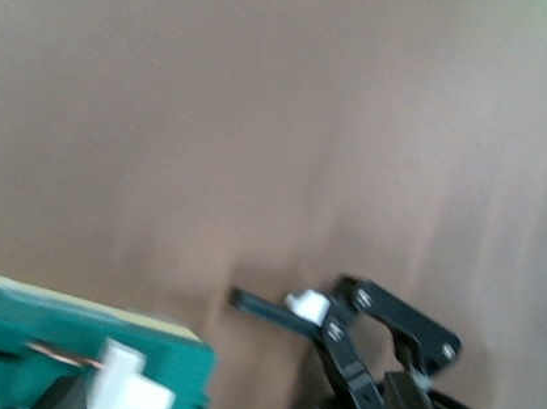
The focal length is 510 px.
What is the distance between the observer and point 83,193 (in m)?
0.190

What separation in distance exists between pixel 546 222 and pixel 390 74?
0.601ft

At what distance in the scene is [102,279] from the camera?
7.83 inches

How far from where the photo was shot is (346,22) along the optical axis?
0.246 meters

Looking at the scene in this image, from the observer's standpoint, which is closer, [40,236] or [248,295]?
[40,236]

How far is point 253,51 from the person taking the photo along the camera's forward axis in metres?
0.221

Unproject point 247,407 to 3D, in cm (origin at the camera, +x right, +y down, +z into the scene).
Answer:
(-1.3, 9.7, 24.4)

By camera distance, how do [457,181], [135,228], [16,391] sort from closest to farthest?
[16,391]
[135,228]
[457,181]

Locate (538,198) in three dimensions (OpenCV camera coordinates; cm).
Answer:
(18.4, -0.4, 35.2)

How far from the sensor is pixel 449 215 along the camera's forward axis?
0.304 metres

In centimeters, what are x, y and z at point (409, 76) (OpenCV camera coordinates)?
(7.3, -6.9, 27.2)

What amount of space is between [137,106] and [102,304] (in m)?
0.079

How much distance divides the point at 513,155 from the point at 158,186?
0.241m

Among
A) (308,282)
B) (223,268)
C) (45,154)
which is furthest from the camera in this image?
(308,282)

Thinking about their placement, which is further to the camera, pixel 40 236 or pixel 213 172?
pixel 213 172

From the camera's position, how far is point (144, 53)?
0.643 ft

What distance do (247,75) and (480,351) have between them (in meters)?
0.246

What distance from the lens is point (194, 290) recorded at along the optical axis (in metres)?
0.221

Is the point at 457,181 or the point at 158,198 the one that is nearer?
the point at 158,198

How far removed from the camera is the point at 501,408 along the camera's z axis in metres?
0.361

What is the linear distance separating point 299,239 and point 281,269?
0.056ft

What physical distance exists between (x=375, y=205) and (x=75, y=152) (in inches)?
6.08

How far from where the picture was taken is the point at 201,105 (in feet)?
0.693
